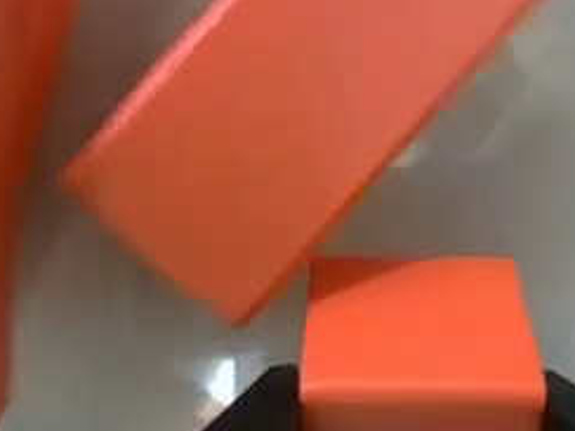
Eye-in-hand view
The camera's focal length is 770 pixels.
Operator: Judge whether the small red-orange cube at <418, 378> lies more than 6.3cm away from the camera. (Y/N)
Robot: Y
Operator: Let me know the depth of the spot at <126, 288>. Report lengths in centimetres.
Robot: around 13.2cm
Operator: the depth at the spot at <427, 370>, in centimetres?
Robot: around 8.9cm
